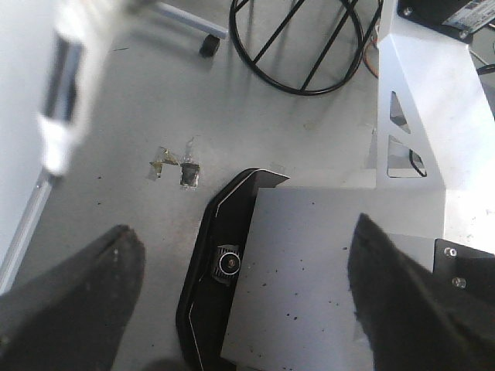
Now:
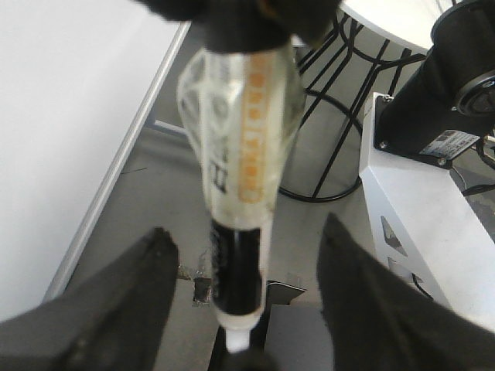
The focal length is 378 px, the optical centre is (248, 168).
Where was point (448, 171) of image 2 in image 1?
[467, 46]
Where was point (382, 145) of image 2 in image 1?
[406, 12]
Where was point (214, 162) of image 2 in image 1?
moved
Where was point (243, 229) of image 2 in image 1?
moved
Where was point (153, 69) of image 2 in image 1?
out of view
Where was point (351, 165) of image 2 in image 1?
[343, 58]
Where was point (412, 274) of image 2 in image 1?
[410, 151]
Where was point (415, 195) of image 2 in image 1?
[431, 69]
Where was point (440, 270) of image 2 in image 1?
[440, 147]
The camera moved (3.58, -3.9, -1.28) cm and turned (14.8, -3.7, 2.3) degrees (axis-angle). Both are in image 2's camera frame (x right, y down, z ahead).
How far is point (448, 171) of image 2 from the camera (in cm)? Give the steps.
Match in image 1: (467, 46)
Lens distortion: small
Corrected for the turn = (467, 46) rotated by (-14.8, 3.7, -2.3) degrees = (485, 136)
Shift in x = 485 - 448 = 37 px
Pixels from centre = 485 - 248 = 237 px
Depth = (focal length * move right - pixels from centre * move ahead) / shift = (378 * 3.58 - 237 * (-1.28)) / 37 = (1353.24 - (-303.36)) / 37 = 1656.6 / 37 = 44.8 cm
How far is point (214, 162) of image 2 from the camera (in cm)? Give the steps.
Match in image 1: it moved, so can't triangulate
Estimated depth: about 7.9 cm
